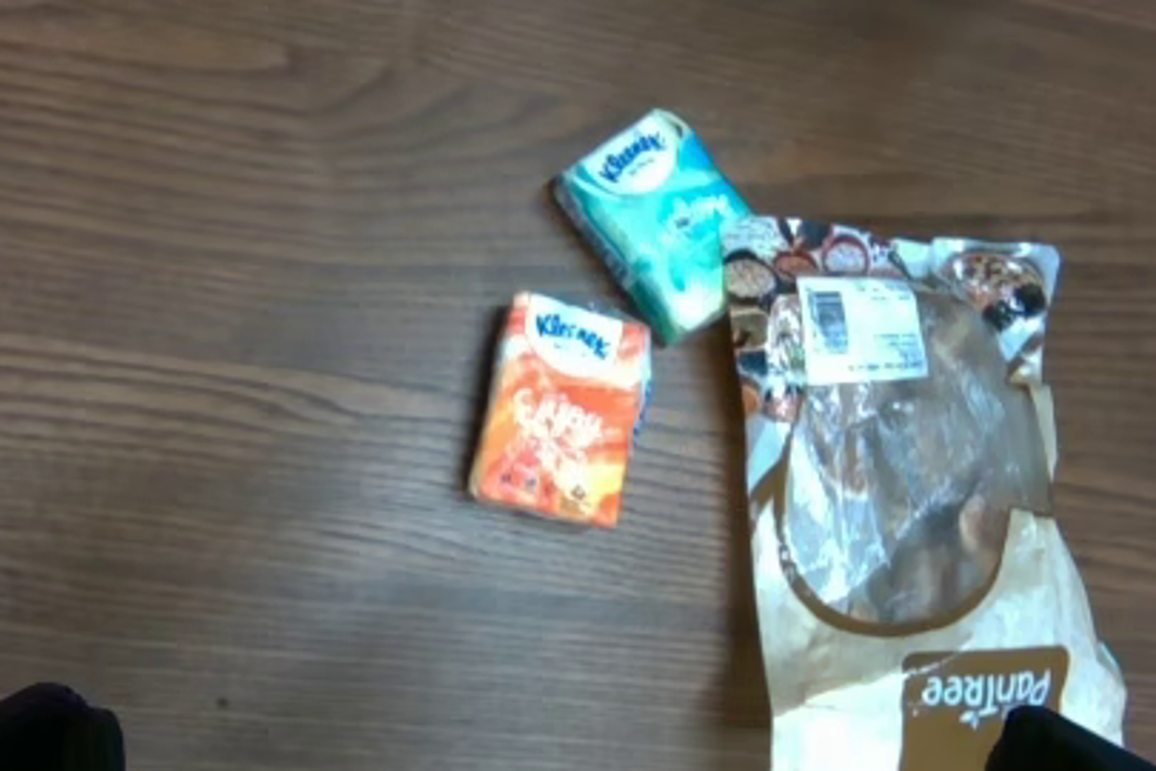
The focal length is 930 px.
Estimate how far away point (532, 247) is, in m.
0.355
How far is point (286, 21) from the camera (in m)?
0.345
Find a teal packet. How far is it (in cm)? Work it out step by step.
Position in the image: (652, 204)
Edges: (608, 143), (723, 299)
Apparent size = √((723 − 608)² + (299 − 143)²) = 194 px
Real size ≈ 7.1 cm
Distance = focal length × real size ÷ apparent size = 930 × 7.1 ÷ 194 = 34.0 cm
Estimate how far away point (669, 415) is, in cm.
35.8
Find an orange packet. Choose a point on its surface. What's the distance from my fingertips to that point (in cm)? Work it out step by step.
Where the fingertips would meet: at (537, 745), depth ≈ 9.5 cm
Orange packet: at (572, 381), depth ≈ 31.9 cm
Forward = object depth − fingertip depth = 31.9 − 9.5 = 22.4 cm
Right of the fingertips ≈ 1.0 cm
Down from the fingertips ≈ -4.6 cm
Total distance = √(forward² + right² + down²) = √(22.4² + 1.0² + (-4.6)²) = 22.9 cm
